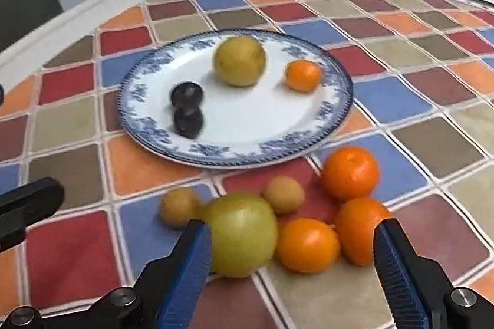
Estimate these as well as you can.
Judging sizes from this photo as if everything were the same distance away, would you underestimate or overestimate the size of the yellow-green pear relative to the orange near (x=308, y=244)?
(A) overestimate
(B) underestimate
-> B
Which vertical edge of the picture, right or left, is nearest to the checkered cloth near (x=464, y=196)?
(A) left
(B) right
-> B
